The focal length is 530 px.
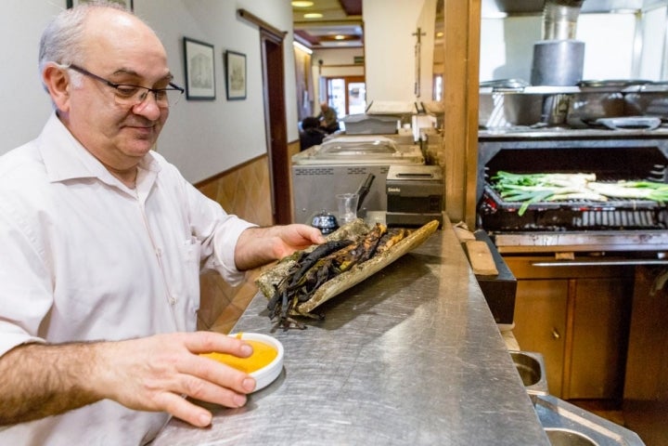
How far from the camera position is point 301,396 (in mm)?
833

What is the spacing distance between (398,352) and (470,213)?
1250 mm

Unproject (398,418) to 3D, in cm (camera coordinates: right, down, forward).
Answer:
(9, 28, 76)

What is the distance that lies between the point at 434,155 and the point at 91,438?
188cm

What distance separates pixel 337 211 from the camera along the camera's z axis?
8.24ft

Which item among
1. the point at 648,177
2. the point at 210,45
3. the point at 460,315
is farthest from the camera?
the point at 210,45

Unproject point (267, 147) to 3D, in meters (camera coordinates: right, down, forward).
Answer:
(-0.70, -0.80, 5.56)

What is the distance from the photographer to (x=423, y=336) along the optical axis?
103 cm

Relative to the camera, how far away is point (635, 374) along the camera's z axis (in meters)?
2.40

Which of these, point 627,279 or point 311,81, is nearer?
point 627,279

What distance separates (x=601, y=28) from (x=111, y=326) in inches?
138

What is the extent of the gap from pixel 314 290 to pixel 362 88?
13.9 metres

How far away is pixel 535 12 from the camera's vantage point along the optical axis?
3.44 m

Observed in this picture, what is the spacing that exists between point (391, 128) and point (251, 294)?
1809mm

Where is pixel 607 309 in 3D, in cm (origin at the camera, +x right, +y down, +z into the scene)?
(129, 41, 248)

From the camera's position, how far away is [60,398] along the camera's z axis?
90 cm

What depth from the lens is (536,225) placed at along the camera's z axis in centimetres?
237

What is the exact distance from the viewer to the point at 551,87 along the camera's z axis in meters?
2.94

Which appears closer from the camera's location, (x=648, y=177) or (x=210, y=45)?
(x=648, y=177)

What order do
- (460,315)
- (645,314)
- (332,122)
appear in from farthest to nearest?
(332,122) > (645,314) > (460,315)

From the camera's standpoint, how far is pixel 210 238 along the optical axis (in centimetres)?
175

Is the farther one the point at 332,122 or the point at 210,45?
the point at 332,122

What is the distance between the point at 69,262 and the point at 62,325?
0.47ft
